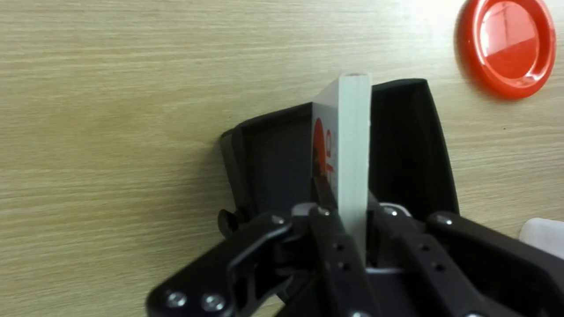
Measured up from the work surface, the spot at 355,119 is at 159 mm.
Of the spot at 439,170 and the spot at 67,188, the spot at 67,188 is lower.
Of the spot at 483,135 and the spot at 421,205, the spot at 483,135 is lower.
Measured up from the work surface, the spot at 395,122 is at 26 mm.
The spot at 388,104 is 33 mm above the work surface.
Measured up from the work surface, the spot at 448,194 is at 59 mm.
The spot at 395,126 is 25 mm above the work surface.
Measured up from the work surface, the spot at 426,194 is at 40 mm.
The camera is 274 mm above the work surface.
